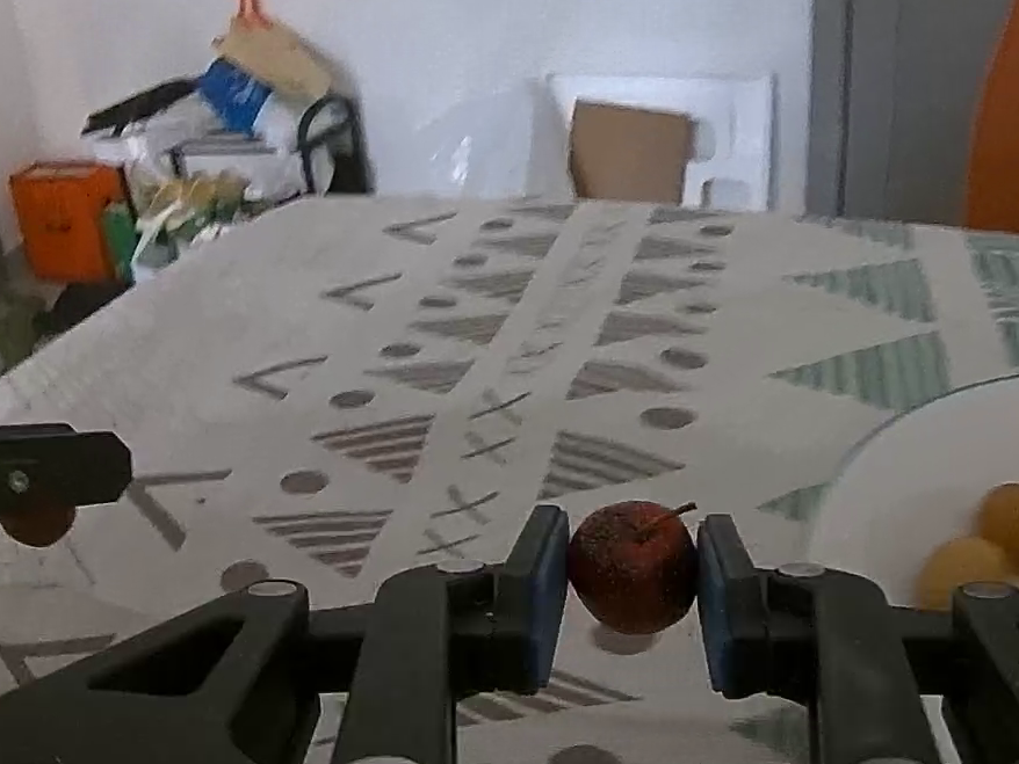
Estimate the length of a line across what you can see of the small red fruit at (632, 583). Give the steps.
Actual size ≈ 2.0 cm
Endpoints: (632, 501), (632, 634)
Size in the image = 634 − 501 = 133 px
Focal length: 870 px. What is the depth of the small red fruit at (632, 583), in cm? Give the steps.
Distance = focal length × actual size / size in the image = 870 × 2.0 / 133 = 13.1 cm
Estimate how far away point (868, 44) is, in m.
1.55
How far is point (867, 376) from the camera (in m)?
0.34
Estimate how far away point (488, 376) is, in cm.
35.0
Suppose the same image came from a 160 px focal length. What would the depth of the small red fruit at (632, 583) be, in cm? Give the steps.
Distance = focal length × actual size / size in the image = 160 × 2.0 / 133 = 2.4 cm
